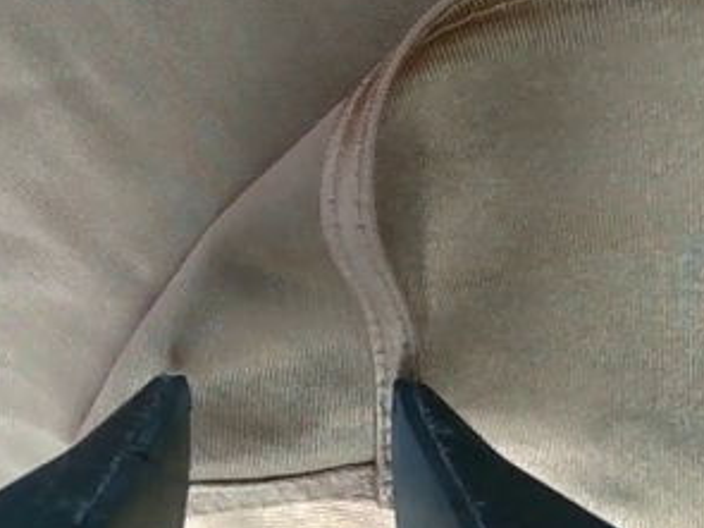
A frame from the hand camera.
Question: Roughly how much farther back than pixel (652, 41) is pixel (385, 292), in inches?
Answer: 1.3

Question: please estimate depth for pixel (597, 254)
I need it in inches.
Answer: 5.0

Question: What's the depth to pixel (316, 471), in inches?
Answer: 6.7

Question: distance camera pixel (473, 115)
I need it in inches.
Answer: 4.8

Question: Could you work out the distance between pixel (359, 60) and pixel (652, 41), in inches?
Answer: 1.4

Question: How far from the camera would you say pixel (468, 278) is, in inches?
Answer: 5.4

Question: Could you estimate how far pixel (359, 60) is from the camera, in inches?
Answer: 4.8

